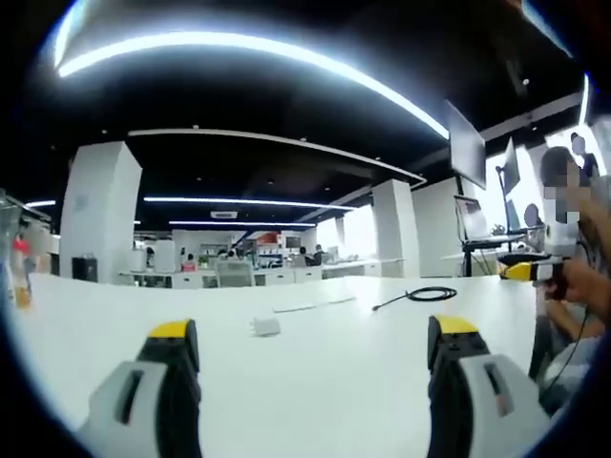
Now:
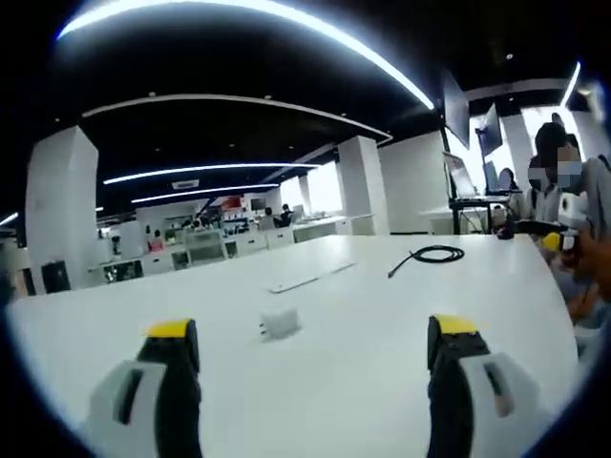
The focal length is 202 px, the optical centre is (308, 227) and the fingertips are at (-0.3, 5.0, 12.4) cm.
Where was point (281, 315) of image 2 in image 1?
[267, 319]
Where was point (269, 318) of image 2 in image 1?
[258, 319]
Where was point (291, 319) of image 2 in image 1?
[275, 324]
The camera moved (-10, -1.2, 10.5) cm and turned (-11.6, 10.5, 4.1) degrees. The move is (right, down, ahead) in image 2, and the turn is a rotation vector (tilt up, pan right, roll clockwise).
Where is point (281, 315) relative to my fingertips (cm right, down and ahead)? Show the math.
Same point in image 1: (267, 319)
Lens distortion: small
With the camera's turn undone = (267, 319) rotated by (11.6, -10.5, -4.1) degrees = (236, 280)
Shift in x = 236 − 281 = -45 px
Pixels from centre = 236 − 308 = -72 px
Depth = (focal length × move right − pixels from centre × move ahead) / shift = (202 × (-10) − (-72) × 10.5) / (-45) = (-2020 − (-756)) / (-45) = -1264 / (-45) = 28.1 cm
Right of the camera ≈ -4.2 cm
Down from the camera ≈ 13.1 cm
Offset = (right, down, depth) − fingertips = (-4.2, 13.1, 28.1) − (-0.3, 5.0, 12.4) = (-3.9, 8.1, 15.7) cm
Between the fingers? no
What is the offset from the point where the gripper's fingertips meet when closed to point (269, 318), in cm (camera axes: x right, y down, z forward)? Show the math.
Same point in image 1: (258, 319)
Lens distortion: small
With the camera's turn undone = (258, 319) rotated by (11.6, -10.5, -4.1) degrees = (227, 282)
Shift in x = 227 − 269 = -42 px
Pixels from centre = 227 − 308 = -81 px
Depth = (focal length × move right − pixels from centre × move ahead) / shift = (202 × (-10) − (-81) × 10.5) / (-42) = (-2020 − (-850.5)) / (-42) = -1169.5 / (-42) = 27.8 cm
Right of the camera ≈ -5.9 cm
Down from the camera ≈ 13.7 cm
Offset = (right, down, depth) − fingertips = (-5.9, 13.7, 27.8) − (-0.3, 5.0, 12.4) = (-5.6, 8.7, 15.4) cm
Between the fingers? no
